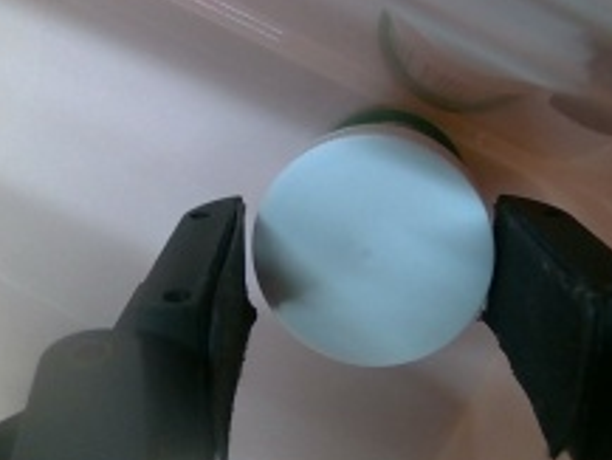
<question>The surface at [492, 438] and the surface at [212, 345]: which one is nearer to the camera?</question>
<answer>the surface at [212, 345]</answer>
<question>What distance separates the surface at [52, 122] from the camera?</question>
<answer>15.6 cm</answer>
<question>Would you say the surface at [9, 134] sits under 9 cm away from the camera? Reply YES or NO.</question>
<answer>NO</answer>
